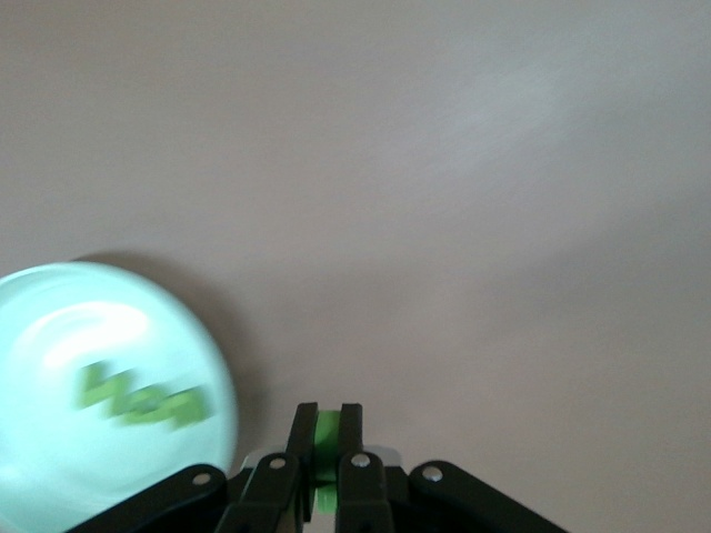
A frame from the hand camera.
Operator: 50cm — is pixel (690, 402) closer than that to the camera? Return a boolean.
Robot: true
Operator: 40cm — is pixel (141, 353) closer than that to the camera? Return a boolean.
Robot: true
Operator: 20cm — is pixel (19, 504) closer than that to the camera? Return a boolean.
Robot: false
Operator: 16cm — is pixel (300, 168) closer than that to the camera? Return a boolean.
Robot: false
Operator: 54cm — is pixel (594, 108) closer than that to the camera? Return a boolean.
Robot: true
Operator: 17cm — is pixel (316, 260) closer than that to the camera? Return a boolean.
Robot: false
